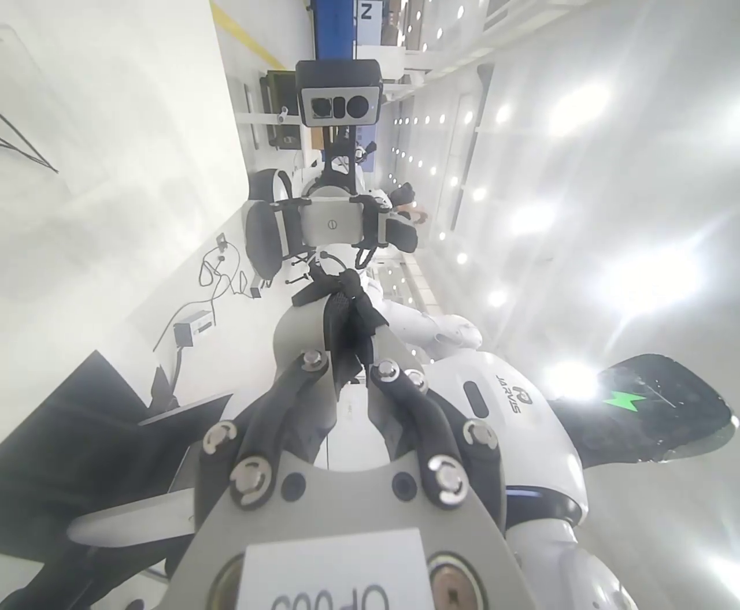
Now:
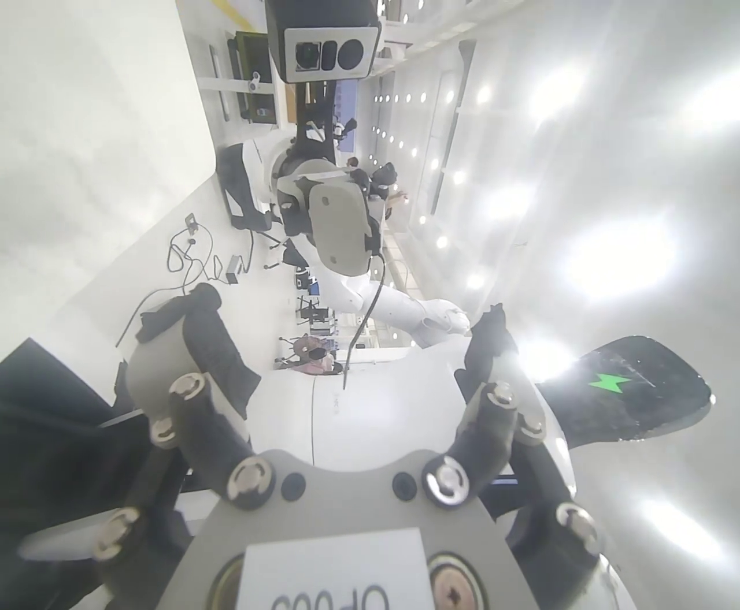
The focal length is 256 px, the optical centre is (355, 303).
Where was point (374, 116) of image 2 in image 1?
[394, 137]
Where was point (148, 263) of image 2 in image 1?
[183, 278]
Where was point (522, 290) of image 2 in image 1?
[547, 307]
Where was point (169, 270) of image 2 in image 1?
[200, 285]
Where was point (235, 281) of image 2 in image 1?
[258, 295]
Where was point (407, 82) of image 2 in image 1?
[427, 105]
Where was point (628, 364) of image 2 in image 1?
[644, 382]
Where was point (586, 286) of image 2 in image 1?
[617, 304]
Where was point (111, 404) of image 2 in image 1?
[147, 405]
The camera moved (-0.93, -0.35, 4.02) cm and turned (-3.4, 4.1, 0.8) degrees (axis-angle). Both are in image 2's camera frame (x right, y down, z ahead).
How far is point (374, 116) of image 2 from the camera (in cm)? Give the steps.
Same point in image 1: (394, 137)
Lens distortion: small
With the camera's turn undone = (394, 137) rotated by (3.4, -4.1, -0.8) degrees = (374, 116)
Parallax in x = 374 − 374 = 0 px, too small to triangulate
Estimated depth ≈ 632.3 cm
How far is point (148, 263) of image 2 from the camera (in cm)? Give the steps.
Same point in image 1: (183, 278)
Lens distortion: small
With the camera's turn undone = (183, 278) rotated by (3.4, -4.1, -0.8) degrees = (153, 263)
Parallax in x = 153 − 148 = 5 px, too small to triangulate
Estimated depth ≈ 134.0 cm
